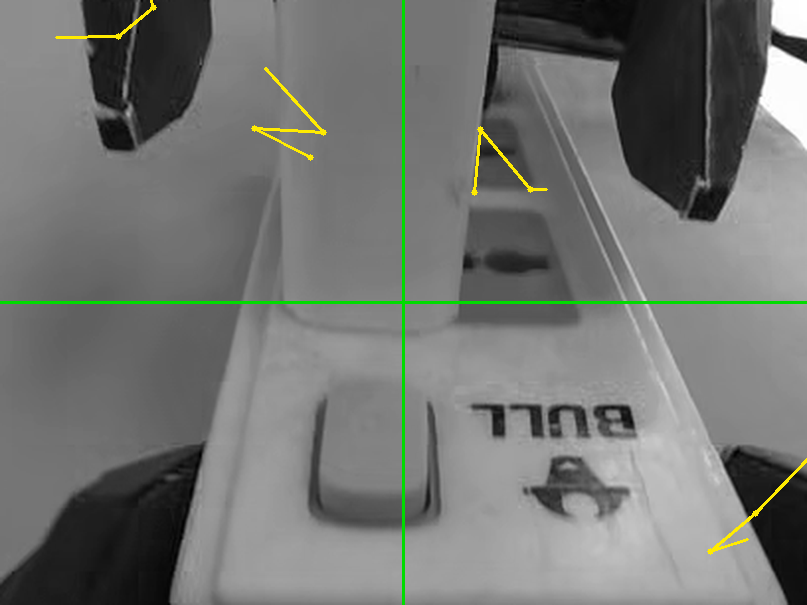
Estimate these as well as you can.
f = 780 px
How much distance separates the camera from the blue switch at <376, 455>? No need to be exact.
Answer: 8 cm
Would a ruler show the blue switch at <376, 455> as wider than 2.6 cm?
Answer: no
